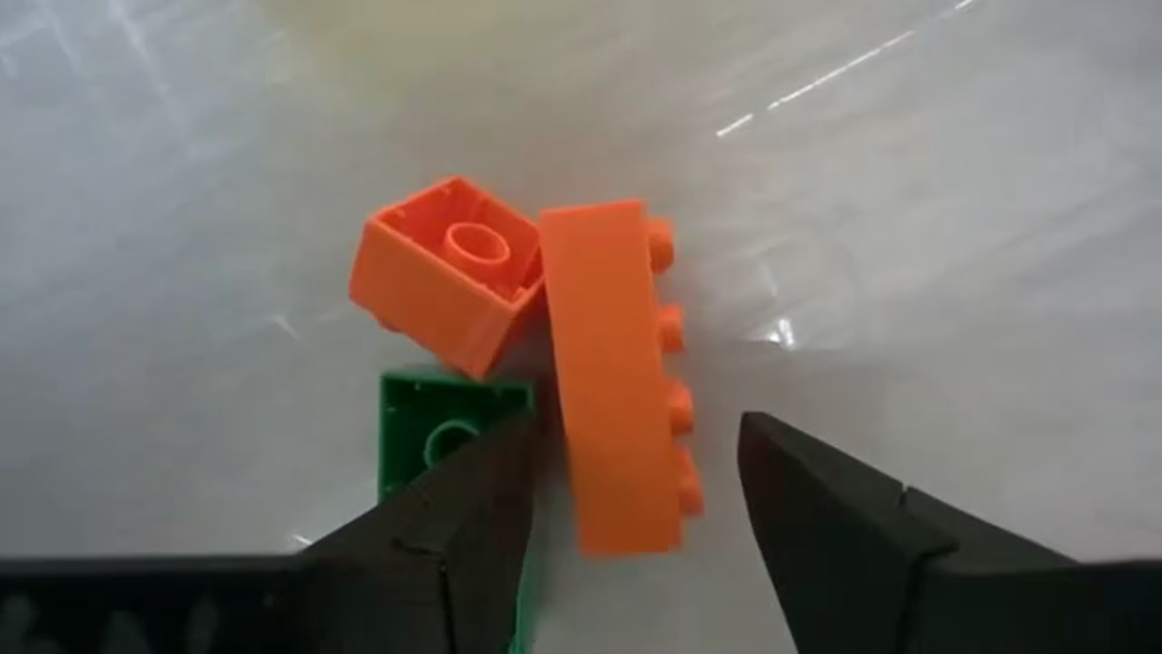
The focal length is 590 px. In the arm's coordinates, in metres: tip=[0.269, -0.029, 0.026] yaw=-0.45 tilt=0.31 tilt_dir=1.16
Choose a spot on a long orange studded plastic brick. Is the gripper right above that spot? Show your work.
Long orange studded plastic brick: pixel (618, 378)
Spot straight below the gripper: (640, 435)
Offset right in the picture ≈ -0.004 m
Offset up in the picture ≈ 0.011 m
Picture right, in the arm's axes = (cos(yaw), sin(yaw)) = (cos(-0.45), sin(-0.45)) = (0.900, -0.435)
Picture up, in the arm's axes = (-sin(yaw), cos(yaw)) = (0.435, 0.900)
Move = offset right × picture right + offset up × picture up = -0.004 × (0.900, -0.435) + 0.011 × (0.435, 0.900) = (0.001, 0.012) m
Goal = tip + move = (0.269, -0.029) + (0.001, 0.012) = (0.270, -0.017) m
Length of the move = √(0.001² + 0.012²) = 0.012 m
Lined up (within 0.02 m)? 0.012 < 0.02, so yes
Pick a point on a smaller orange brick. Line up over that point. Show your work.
Smaller orange brick: pixel (447, 273)
Spot straight below the gripper: (640, 435)
Offset right in the picture ≈ -0.034 m
Offset up in the picture ≈ 0.030 m
Picture right, in the arm's axes = (cos(yaw), sin(yaw)) = (cos(-0.45), sin(-0.45)) = (0.900, -0.435)
Picture up, in the arm's axes = (-sin(yaw), cos(yaw)) = (0.435, 0.900)
Move = offset right × picture right + offset up × picture up = -0.034 × (0.900, -0.435) + 0.030 × (0.435, 0.900) = (-0.018, 0.042) m
Goal = tip + move = (0.269, -0.029) + (-0.018, 0.042) = (0.251, 0.013) m
Length of the move = √((-0.018)² + 0.042²) = 0.046 m
Already lined up (within 0.02 m)? 0.046 ≥ 0.02, so no
